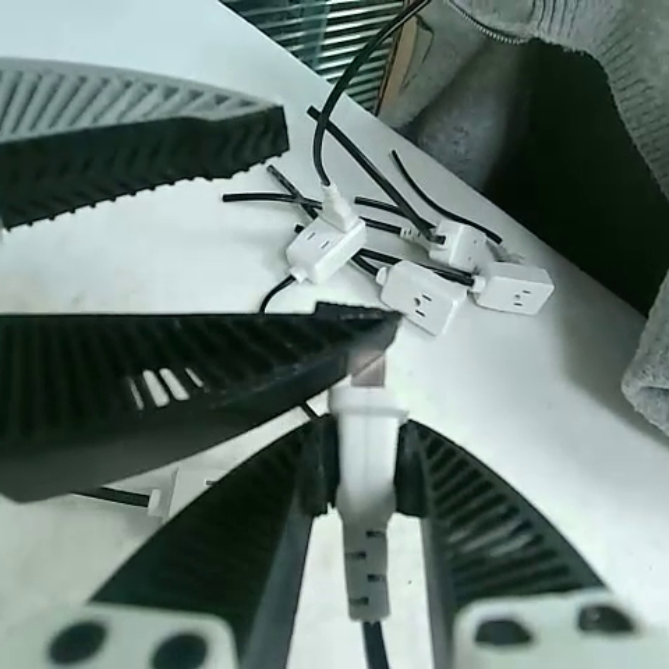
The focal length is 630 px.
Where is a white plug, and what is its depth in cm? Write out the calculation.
Location: (460, 251)
Edges: (452, 266), (466, 225)
Apparent size = √((466 - 452)² + (266 - 225)²) = 43 px
Real size ≈ 2.9 cm
Depth = focal length × real size / apparent size = 630 × 2.9 / 43 = 42.5 cm
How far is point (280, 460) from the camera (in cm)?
11.9
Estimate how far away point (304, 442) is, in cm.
12.4
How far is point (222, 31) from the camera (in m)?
0.564
